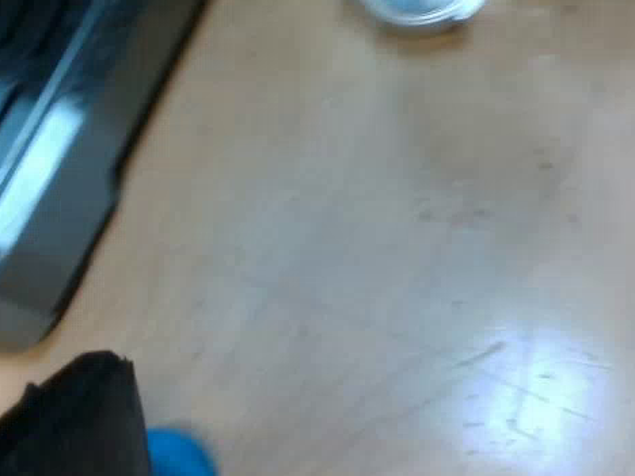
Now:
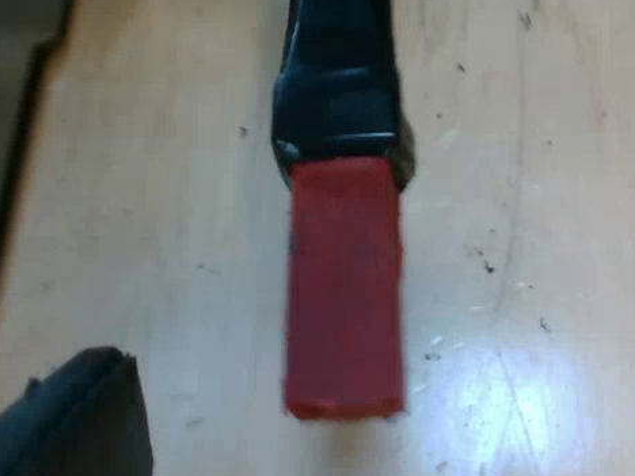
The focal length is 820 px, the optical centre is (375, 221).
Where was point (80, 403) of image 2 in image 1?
on the gripper
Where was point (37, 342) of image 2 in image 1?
[191, 113]
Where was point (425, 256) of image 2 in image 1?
[497, 143]
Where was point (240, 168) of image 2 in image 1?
[378, 34]
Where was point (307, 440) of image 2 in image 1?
[364, 244]
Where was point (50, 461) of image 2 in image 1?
on the gripper
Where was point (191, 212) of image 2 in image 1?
[331, 55]
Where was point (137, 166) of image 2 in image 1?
[302, 9]
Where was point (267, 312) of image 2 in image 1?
[364, 146]
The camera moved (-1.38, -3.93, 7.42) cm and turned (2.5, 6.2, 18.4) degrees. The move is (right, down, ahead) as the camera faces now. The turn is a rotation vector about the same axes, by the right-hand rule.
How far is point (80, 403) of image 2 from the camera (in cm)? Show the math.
In image 1: it moves with the camera, so can't triangulate
Depth by eye ≈ 9.9 cm
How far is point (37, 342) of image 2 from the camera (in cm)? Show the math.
In image 1: (191, 113)
Lens distortion: small
Corrected for the turn = (191, 113) rotated by (-2.5, -6.2, -18.4) degrees = (77, 225)
Shift in y = 225 - 342 = -117 px
Pixels from centre = 225 - 221 = 4 px
Depth = (focal length × move down - pixels from centre × move ahead) / shift = (820 × (-3.93) - 4 × 7.42) / (-117) = (-3222.6 - 29.68) / (-117) = -3252.28 / (-117) = 27.8 cm
